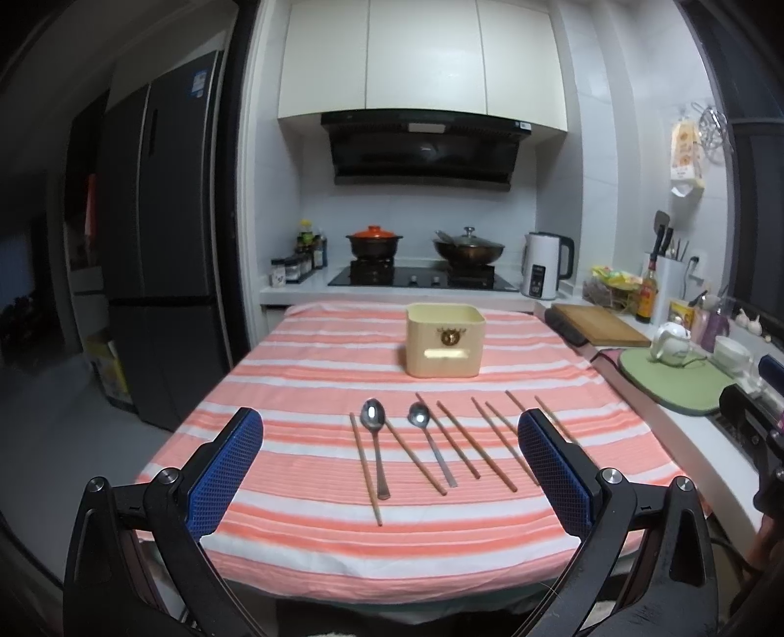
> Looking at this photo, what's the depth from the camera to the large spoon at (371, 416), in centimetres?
~48.5 centimetres
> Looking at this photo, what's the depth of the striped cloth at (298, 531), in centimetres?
~28.1 centimetres
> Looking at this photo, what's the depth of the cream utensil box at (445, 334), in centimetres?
~60.2 centimetres
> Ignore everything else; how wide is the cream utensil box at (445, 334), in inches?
~6.4 inches
